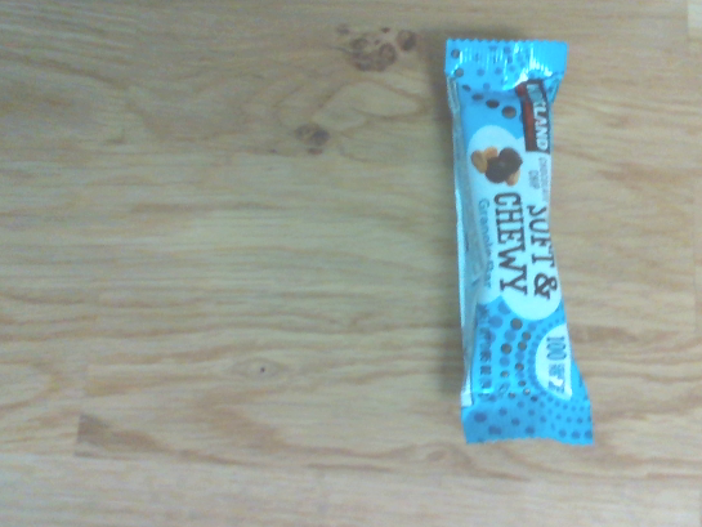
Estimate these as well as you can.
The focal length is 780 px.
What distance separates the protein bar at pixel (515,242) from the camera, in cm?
I'd say 24.2cm.
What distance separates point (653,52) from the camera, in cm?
I'd say 28.2cm.
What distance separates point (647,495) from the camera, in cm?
I'd say 24.9cm.
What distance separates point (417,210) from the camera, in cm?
I'd say 26.5cm.
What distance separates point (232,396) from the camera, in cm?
I'd say 25.2cm.
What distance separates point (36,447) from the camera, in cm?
I'd say 24.8cm.
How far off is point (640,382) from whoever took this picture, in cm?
Point (640,382) sits about 25.6cm away.
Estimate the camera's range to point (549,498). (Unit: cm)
The camera is 24.8cm from point (549,498).
